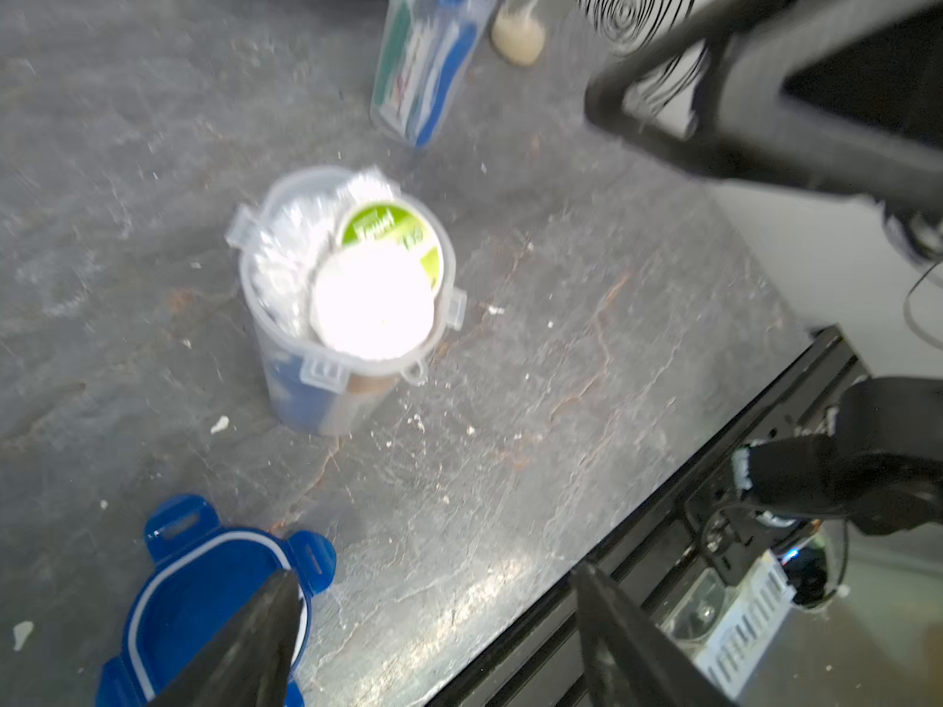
On which side, left or right, of the fingers is the blue lid at column 216, row 563? left
Is the gripper going to be short of the blue lid at column 216, row 563 even after moving 4 centimeters in the direction it points? yes
Say the move that gets the fingers lined up with the container at column 432, row 30. Measure in centimeters. left by 0.1 centimeters; up by 15.7 centimeters
